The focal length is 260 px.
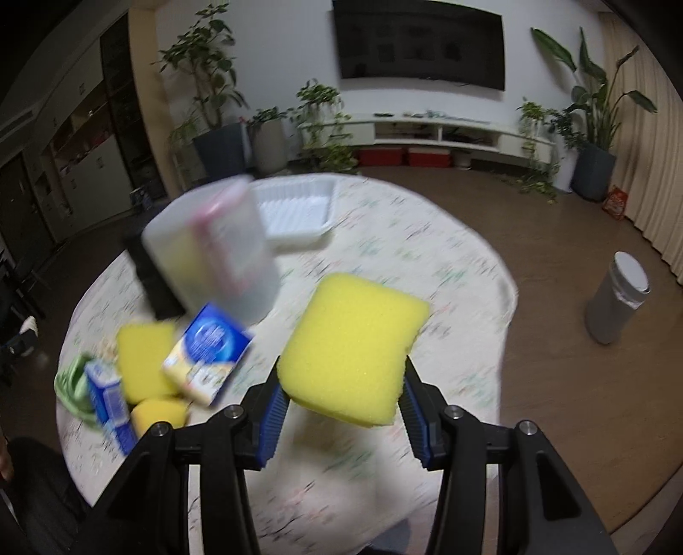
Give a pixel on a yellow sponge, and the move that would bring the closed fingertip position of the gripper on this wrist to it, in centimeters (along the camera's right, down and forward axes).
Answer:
[354, 346], offset (0.4, -1.6, -2.0)

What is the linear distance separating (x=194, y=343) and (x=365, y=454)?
0.15 m

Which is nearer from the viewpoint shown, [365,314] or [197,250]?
[365,314]

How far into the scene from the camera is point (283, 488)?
0.14 meters

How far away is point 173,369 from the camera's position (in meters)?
0.17

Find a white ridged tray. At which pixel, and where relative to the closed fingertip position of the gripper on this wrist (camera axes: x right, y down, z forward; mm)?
[299, 209], offset (-73, -184, 294)

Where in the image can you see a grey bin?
(617, 299)

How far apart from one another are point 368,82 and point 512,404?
2174mm

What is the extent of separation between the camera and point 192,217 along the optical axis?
0.18 m

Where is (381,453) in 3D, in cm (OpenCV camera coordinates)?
(2.7, 10.9, 15.7)

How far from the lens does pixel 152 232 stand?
184mm

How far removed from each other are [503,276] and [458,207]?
125.7 centimetres

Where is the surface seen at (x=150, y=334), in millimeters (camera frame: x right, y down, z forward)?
(-163, 32, 177)

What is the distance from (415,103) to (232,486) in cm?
227.3

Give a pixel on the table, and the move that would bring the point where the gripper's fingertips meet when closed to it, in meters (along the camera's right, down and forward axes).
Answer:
(448, 273), offset (0.118, -0.062, 0.146)

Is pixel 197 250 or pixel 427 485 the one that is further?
pixel 197 250

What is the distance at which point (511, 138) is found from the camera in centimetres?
137.6

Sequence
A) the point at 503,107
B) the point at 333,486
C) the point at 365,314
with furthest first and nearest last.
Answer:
the point at 503,107
the point at 333,486
the point at 365,314

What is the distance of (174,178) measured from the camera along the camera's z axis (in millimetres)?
1945

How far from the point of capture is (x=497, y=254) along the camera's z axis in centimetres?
102.8

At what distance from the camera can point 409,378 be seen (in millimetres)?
99
